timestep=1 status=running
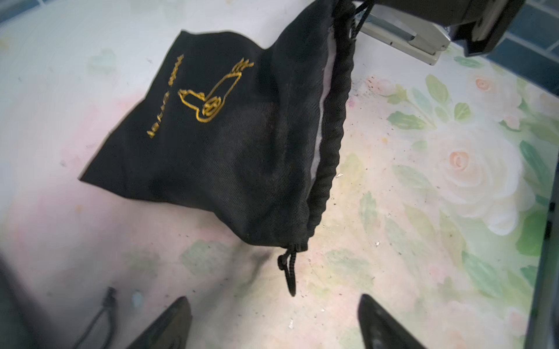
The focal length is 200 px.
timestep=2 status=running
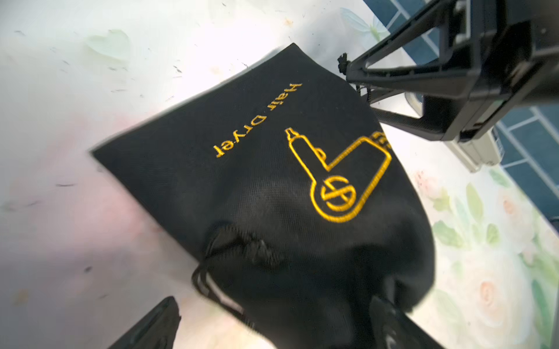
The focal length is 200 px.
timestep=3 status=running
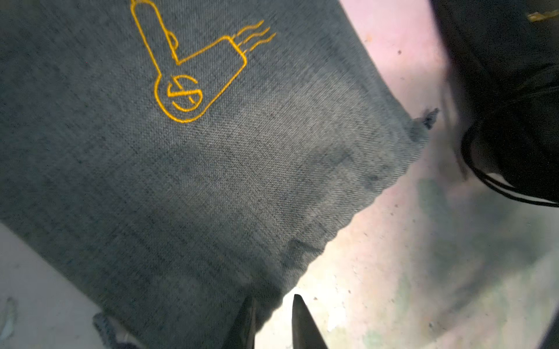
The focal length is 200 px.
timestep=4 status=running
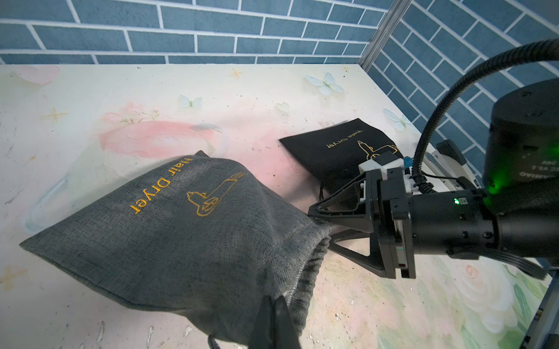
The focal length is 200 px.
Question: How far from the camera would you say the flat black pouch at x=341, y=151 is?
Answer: 33.6 cm

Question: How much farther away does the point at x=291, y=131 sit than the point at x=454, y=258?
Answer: 24.5 cm

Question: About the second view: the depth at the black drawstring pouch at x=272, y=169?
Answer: 13.9 cm

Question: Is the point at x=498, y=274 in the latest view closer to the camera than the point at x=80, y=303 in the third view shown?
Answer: Nope

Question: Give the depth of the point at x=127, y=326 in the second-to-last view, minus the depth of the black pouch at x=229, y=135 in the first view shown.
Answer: -5.1 cm

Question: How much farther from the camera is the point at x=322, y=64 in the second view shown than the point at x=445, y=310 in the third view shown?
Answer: 8.5 cm

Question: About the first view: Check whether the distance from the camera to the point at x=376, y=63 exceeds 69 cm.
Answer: Nope

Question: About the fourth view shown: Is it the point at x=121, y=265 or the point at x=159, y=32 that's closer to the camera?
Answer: The point at x=121, y=265

